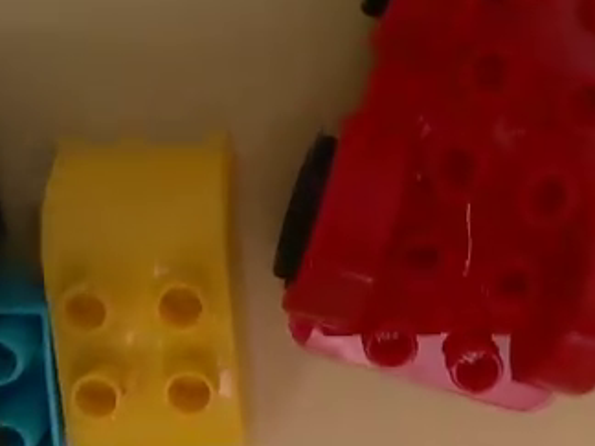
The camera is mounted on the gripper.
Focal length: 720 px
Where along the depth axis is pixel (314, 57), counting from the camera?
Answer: Pixel (314, 57) appears at a camera distance of 13.4 cm.
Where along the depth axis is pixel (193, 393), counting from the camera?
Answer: Pixel (193, 393) appears at a camera distance of 13.2 cm.
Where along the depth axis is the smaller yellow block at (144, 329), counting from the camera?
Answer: The smaller yellow block at (144, 329) appears at a camera distance of 12.7 cm.
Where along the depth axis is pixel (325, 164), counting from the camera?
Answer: Pixel (325, 164) appears at a camera distance of 12.0 cm.
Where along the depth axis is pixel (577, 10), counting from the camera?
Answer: Pixel (577, 10) appears at a camera distance of 10.9 cm.
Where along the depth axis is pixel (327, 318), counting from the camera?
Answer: Pixel (327, 318) appears at a camera distance of 12.0 cm.
